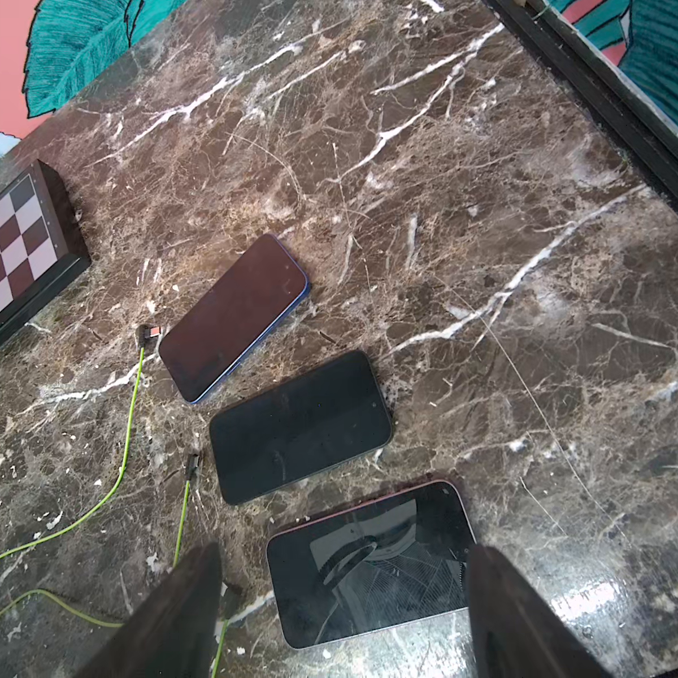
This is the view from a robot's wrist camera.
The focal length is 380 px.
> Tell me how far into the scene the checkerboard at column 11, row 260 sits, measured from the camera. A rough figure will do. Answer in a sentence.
The checkerboard at column 11, row 260 appears at a camera distance of 41 cm.
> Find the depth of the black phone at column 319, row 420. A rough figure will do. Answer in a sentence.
The black phone at column 319, row 420 appears at a camera distance of 29 cm.
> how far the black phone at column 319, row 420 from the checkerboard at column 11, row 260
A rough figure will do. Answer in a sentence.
The Euclidean distance from the black phone at column 319, row 420 to the checkerboard at column 11, row 260 measures 39 cm.
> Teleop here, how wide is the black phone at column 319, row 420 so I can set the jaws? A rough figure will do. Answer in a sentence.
The width across the black phone at column 319, row 420 works out to 7 cm.
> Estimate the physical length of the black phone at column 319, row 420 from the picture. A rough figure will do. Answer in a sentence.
A ruler laid along the black phone at column 319, row 420 would read about 15 cm.
